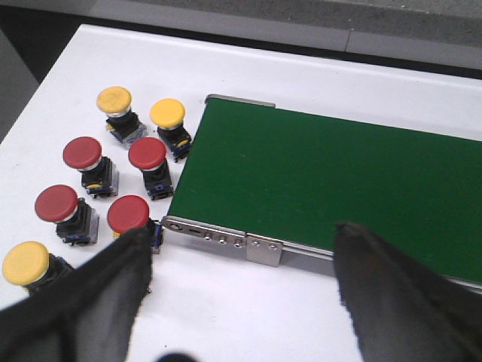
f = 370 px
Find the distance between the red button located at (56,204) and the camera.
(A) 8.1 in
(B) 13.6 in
B
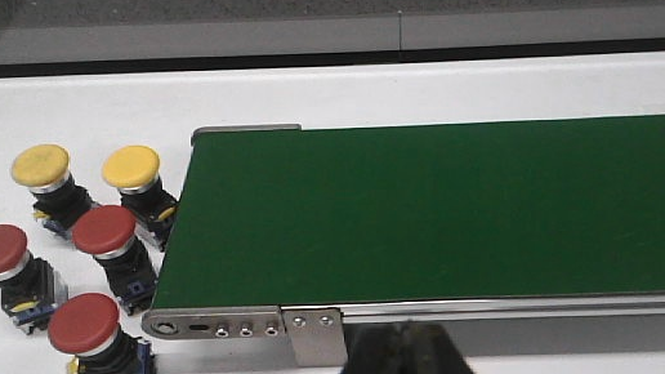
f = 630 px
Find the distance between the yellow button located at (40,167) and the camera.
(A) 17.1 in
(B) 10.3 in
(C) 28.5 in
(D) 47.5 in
A
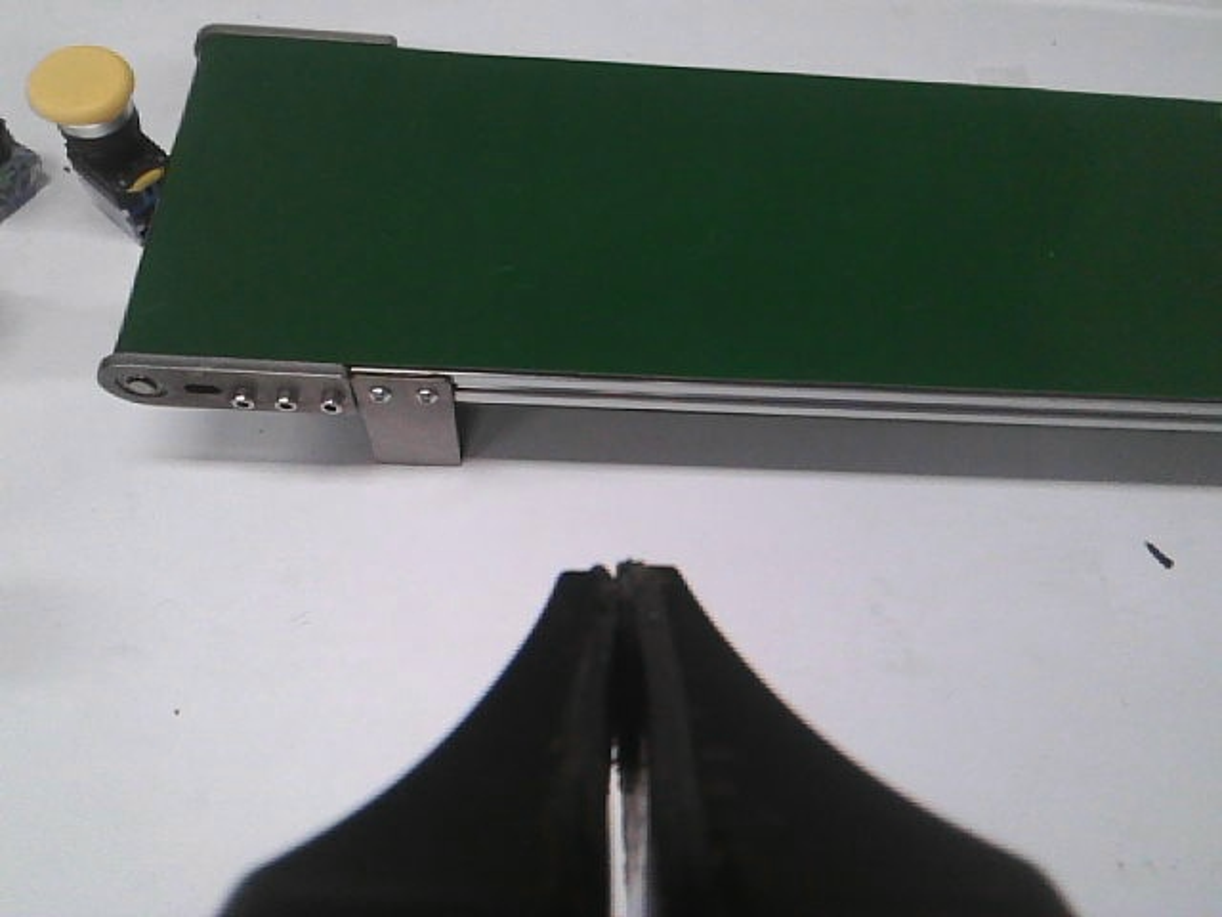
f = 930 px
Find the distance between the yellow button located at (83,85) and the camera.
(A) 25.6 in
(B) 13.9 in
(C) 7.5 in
B
